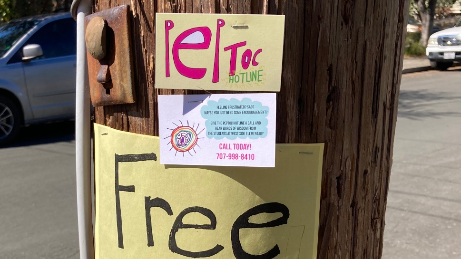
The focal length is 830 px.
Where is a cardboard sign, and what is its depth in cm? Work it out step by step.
Location: (218, 52)
Edge pixels: (155, 51), (281, 53)
Size in the image = √((281 − 155)² + (53 − 51)²) = 126 px
Physical size ≈ 10.3 cm
Distance = focal length × physical size / size in the image = 830 × 10.3 / 126 = 67.8 cm
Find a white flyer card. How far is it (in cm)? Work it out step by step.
Location: (218, 130)
Edge pixels: (160, 129), (274, 130)
Size in the image = √((274 − 160)² + (130 − 129)²) = 114 px
Physical size ≈ 9.5 cm
Distance = focal length × physical size / size in the image = 830 × 9.5 / 114 = 69.2 cm
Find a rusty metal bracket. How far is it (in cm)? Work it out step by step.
Location: (110, 56)
Edge pixels: (109, 8), (112, 104)
Size in the image = √((112 − 109)² + (104 − 8)²) = 96 px
Physical size ≈ 8.4 cm
Distance = focal length × physical size / size in the image = 830 × 8.4 / 96 = 72.6 cm
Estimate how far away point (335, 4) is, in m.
0.67
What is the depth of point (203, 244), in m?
0.72
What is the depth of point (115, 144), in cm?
74.5
